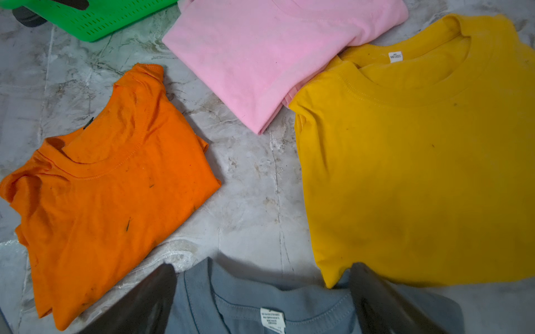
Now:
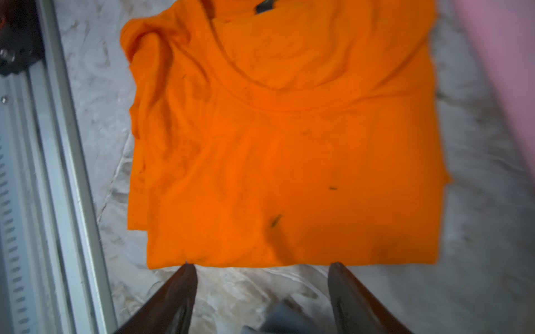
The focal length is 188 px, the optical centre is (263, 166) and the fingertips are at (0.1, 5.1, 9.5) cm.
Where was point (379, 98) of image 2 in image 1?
[155, 130]
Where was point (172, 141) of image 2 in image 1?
[52, 228]
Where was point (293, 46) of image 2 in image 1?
[104, 134]
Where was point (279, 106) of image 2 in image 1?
[109, 166]
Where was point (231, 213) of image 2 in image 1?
[102, 242]
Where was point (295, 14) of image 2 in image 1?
[100, 120]
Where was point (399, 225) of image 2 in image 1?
[190, 180]
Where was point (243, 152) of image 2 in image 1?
[98, 203]
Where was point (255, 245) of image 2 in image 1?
[122, 249]
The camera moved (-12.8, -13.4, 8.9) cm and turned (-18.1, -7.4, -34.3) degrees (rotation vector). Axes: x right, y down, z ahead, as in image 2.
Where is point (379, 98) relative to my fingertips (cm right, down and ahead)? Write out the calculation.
Same point in image 1: (155, 130)
Lens distortion: small
Corrected for the turn = (155, 130) rotated by (18.1, 7.4, 34.3) degrees = (230, 13)
Shift in x = 230 − 379 = -149 px
Pixels from centre = 230 − 263 = -33 px
Depth = (focal length × move right − pixels from centre × move ahead) ÷ shift = (188 × (-12.8) − (-33) × 8.9) ÷ (-149) = (-2406.4 − (-293.7)) ÷ (-149) = -2112.7 ÷ (-149) = 14.2 cm
Right of the camera ≈ 8.8 cm
Down from the camera ≈ -4.8 cm
From the fingertips = (right, down, depth) − fingertips = (8.8, -4.8, 14.2) − (0.1, 5.1, 9.5) = (8.7, -9.9, 4.7) cm
Between the fingers? no
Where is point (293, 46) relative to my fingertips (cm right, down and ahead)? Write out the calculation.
Same point in image 1: (104, 134)
Lens distortion: small
Corrected for the turn = (104, 134) rotated by (18.1, 7.4, 34.3) degrees = (182, -14)
Shift in x = 182 − 293 = -111 px
Pixels from centre = 182 − 263 = -81 px
Depth = (focal length × move right − pixels from centre × move ahead) ÷ shift = (188 × (-12.8) − (-81) × 8.9) ÷ (-111) = (-2406.4 − (-720.9)) ÷ (-111) = -1685.5 ÷ (-111) = 15.2 cm
Right of the camera ≈ 2.5 cm
Down from the camera ≈ -9.1 cm
From the fingertips = (right, down, depth) − fingertips = (2.5, -9.1, 15.2) − (0.1, 5.1, 9.5) = (2.4, -14.2, 5.7) cm
Between the fingers? no
